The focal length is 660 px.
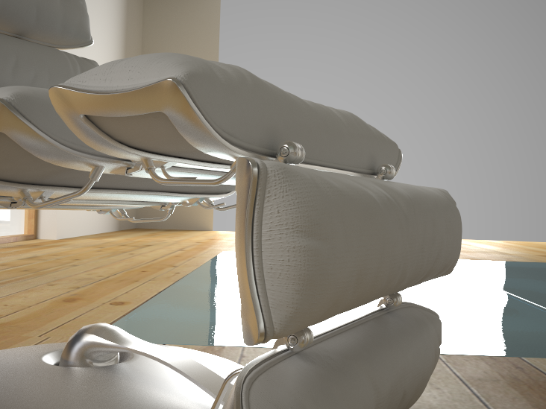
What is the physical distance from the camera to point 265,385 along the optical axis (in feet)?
1.62

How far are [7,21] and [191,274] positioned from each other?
1499 millimetres

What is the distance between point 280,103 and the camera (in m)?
0.61

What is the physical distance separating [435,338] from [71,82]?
0.57 metres

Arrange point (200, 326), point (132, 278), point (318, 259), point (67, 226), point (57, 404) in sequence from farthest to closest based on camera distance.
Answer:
point (67, 226)
point (132, 278)
point (200, 326)
point (57, 404)
point (318, 259)

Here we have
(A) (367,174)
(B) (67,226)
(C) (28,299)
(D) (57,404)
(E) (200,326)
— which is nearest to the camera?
(D) (57,404)

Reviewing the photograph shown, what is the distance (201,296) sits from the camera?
1882 mm

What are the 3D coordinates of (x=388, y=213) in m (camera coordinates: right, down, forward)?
(0.10, 0.01, 0.56)

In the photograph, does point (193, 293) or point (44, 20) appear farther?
point (193, 293)

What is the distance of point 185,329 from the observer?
1394 millimetres

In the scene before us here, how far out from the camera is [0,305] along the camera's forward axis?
1.64 m

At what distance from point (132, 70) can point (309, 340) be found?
264mm

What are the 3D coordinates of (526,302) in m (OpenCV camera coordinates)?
(0.76, 0.29, 1.97)

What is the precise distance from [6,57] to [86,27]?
26cm

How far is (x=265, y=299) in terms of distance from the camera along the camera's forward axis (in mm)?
430

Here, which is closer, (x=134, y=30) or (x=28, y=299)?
(x=28, y=299)

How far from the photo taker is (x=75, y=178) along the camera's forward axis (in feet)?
2.24

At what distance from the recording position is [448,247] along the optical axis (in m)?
0.76

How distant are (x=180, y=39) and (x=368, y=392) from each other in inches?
238

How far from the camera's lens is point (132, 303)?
1.72m

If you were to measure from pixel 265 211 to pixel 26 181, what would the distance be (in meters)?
0.33

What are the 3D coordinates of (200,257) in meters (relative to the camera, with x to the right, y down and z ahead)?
(-0.35, 0.26, 3.23)

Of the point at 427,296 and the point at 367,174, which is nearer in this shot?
the point at 367,174
